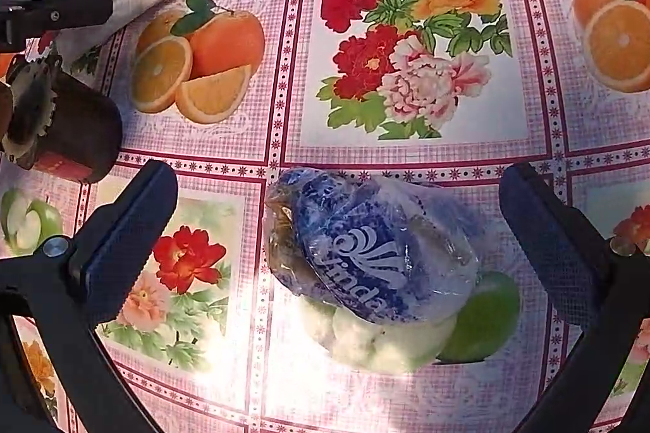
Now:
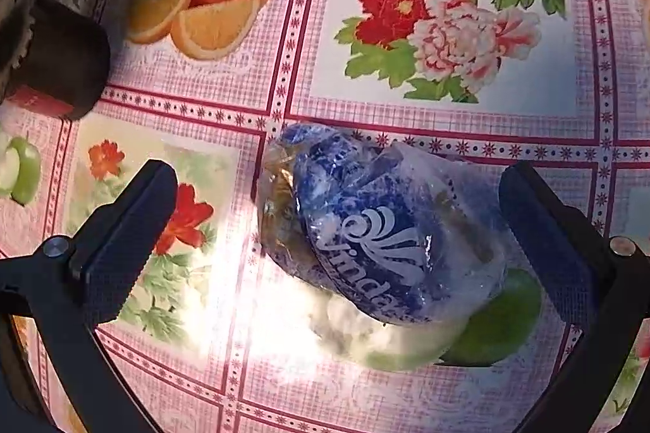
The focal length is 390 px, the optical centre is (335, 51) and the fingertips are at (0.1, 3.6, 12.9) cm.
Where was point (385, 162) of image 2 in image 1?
[365, 191]
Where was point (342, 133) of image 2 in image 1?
[329, 173]
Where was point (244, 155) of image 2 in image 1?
[249, 201]
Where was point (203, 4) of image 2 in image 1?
[202, 75]
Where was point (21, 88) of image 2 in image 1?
[45, 154]
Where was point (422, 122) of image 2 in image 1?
[395, 158]
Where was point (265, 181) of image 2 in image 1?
[268, 218]
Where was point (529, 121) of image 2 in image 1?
[487, 146]
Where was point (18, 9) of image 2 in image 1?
[38, 84]
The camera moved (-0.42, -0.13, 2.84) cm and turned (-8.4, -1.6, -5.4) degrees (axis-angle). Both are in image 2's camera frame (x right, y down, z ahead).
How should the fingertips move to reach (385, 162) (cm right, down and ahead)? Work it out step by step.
Same point in image 1: (365, 191)
Lens distortion: too large to triangulate
Depth ≈ 10.8 cm
Right of the camera = (x - centre x) * depth / focal length = (385 - 335) * 10.8 / 390 = 1.4 cm
Down from the camera = (y - centre y) * depth / focal length = (162 - 51) * 10.8 / 390 = 3.1 cm
From the fingertips = (right, down, depth) - fingertips = (1.4, 3.1, 10.8) - (0.1, 3.6, 12.9) = (1.3, -0.5, -2.1) cm
If I closed now, would that point be between the fingertips? yes
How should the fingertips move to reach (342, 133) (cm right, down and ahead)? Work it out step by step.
Same point in image 1: (329, 173)
Lens distortion: too large to triangulate
Depth ≈ 12.8 cm
Right of the camera = (x - centre x) * depth / focal length = (342 - 335) * 12.8 / 390 = 0.2 cm
Down from the camera = (y - centre y) * depth / focal length = (133 - 51) * 12.8 / 390 = 2.7 cm
From the fingertips = (right, down, depth) - fingertips = (0.2, 2.7, 12.8) - (0.1, 3.6, 12.9) = (0.1, -0.9, -0.1) cm
If I closed now, would that point be between the fingertips? yes
